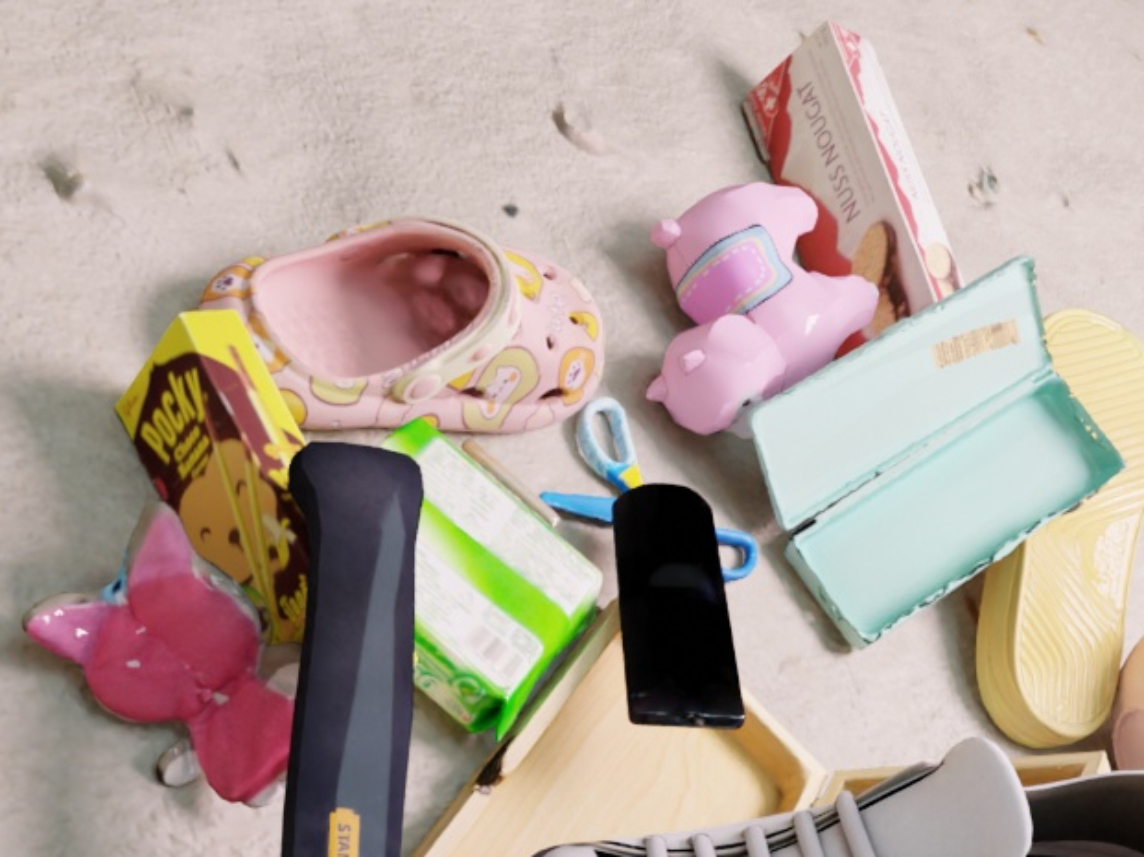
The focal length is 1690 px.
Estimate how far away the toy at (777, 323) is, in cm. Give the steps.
Opposite edges: (667, 413), (870, 282)
True size across the view ≈ 12.3 cm
Size in pixels = √((870 - 667)² + (413 - 282)²) = 242 px
Depth = focal length · true size / size in pixels = 1690 · 12.3 / 242 = 85.9 cm
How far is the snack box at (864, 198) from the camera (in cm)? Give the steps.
Opposite edges: (802, 37), (915, 314)
True size across the view ≈ 17.1 cm
Size in pixels = √((915 - 802)² + (314 - 37)²) = 299 px
Depth = focal length · true size / size in pixels = 1690 · 17.1 / 299 = 96.7 cm
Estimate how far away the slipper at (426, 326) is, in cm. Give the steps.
Opposite edges: (199, 308), (601, 316)
True size across the view ≈ 16.7 cm
Size in pixels = √((601 - 199)² + (316 - 308)²) = 402 px
Depth = focal length · true size / size in pixels = 1690 · 16.7 / 402 = 70.2 cm
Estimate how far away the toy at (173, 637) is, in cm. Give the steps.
Opposite edges: (68, 594), (257, 806)
True size across the view ≈ 9.6 cm
Size in pixels = √((257 - 68)² + (806 - 594)²) = 284 px
Depth = focal length · true size / size in pixels = 1690 · 9.6 / 284 = 57.1 cm
